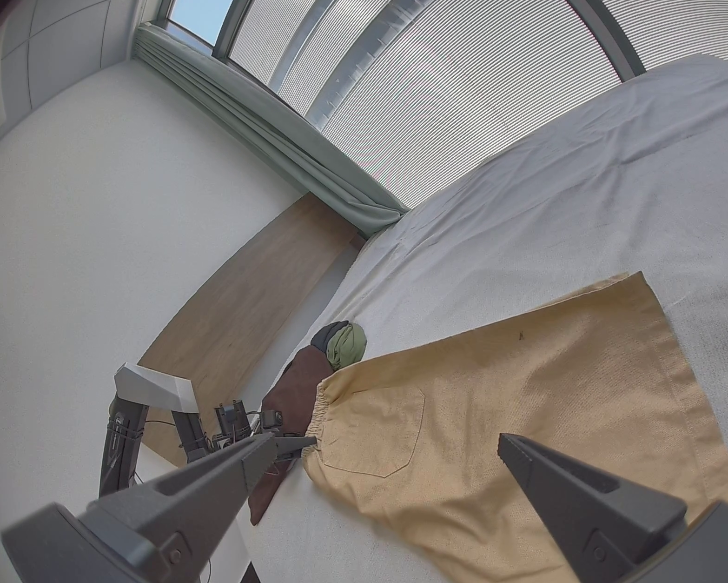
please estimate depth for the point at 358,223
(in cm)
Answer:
137.5 centimeters.
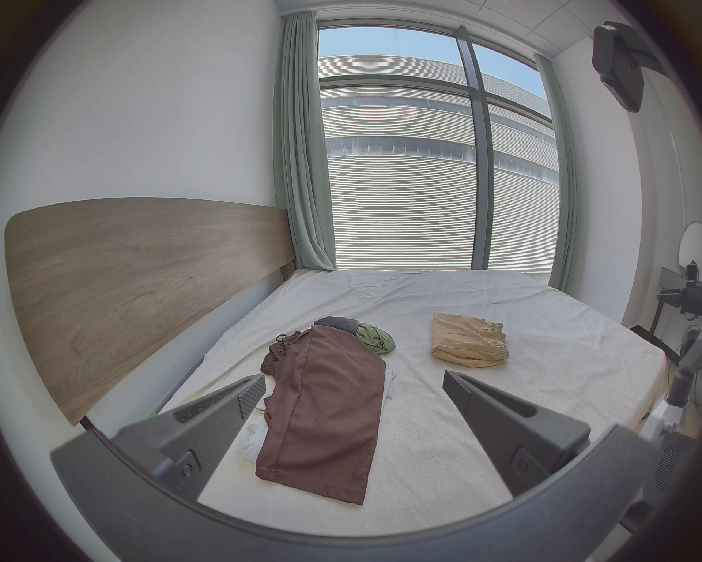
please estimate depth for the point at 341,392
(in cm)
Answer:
35.9 centimeters.
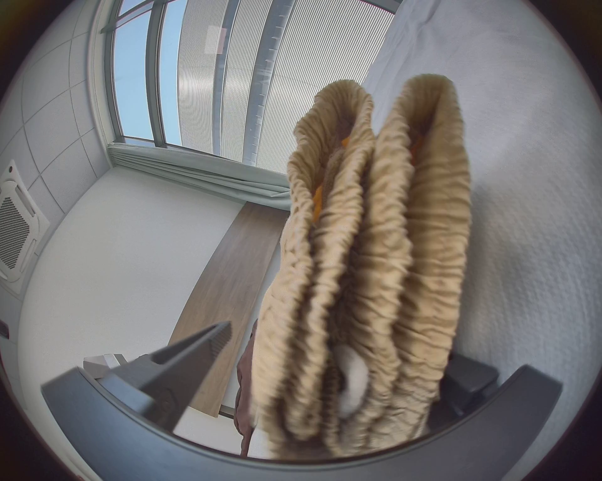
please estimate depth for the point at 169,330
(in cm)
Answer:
69.6 centimeters.
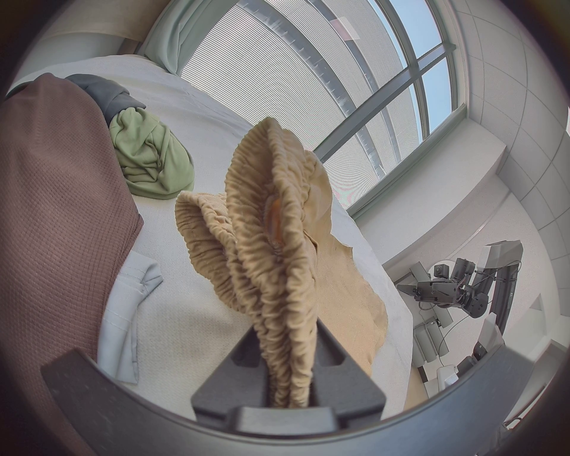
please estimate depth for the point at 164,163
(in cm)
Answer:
12.6 centimeters.
